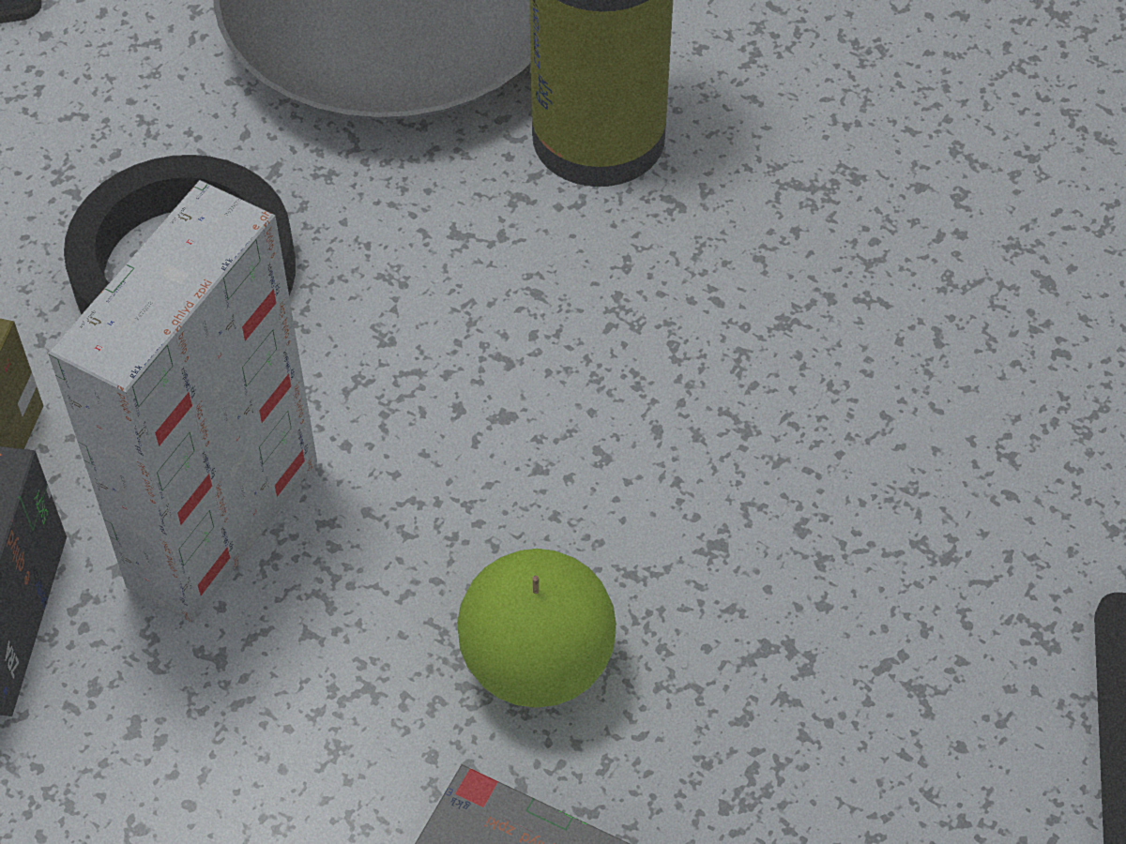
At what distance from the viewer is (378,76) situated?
1095mm

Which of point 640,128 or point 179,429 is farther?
point 640,128

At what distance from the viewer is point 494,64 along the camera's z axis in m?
1.092

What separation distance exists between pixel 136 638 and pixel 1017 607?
0.374 m

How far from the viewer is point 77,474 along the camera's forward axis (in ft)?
3.170

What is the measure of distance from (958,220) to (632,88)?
0.173 m

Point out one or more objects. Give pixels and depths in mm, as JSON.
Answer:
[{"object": "box", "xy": [190, 399], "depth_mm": 830}]

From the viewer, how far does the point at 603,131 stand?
1027 millimetres

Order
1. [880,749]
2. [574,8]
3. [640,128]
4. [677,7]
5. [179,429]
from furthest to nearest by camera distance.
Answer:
1. [677,7]
2. [640,128]
3. [574,8]
4. [880,749]
5. [179,429]

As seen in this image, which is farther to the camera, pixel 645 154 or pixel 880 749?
pixel 645 154

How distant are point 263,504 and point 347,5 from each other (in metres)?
0.313

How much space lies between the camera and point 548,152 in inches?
41.56

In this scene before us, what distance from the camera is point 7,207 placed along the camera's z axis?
1053 millimetres

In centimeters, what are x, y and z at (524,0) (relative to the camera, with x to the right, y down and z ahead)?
(-1.9, -21.5, 111.2)

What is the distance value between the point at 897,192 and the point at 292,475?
329mm

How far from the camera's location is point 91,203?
1.023 meters

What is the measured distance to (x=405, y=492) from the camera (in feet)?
3.152

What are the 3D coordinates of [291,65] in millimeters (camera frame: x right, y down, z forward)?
(-136, -179, 1093)
